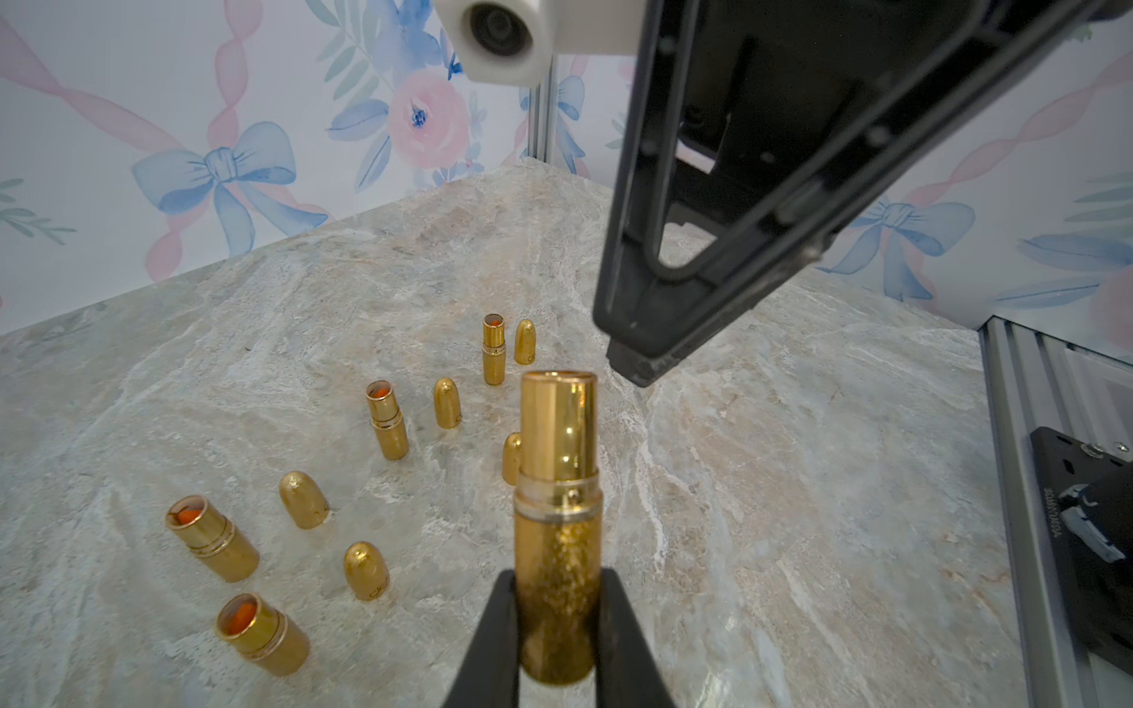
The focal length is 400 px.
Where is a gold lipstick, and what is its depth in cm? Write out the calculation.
Position in the image: (556, 490)
Edge pixels: (515, 527), (601, 527)
Size in the image = 601 − 515 = 86 px
Physical size ≈ 1.7 cm
Distance = focal length × physical size / size in the image = 400 × 1.7 / 86 = 7.9 cm
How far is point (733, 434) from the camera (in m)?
0.330
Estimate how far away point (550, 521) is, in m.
0.077
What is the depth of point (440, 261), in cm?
46.7
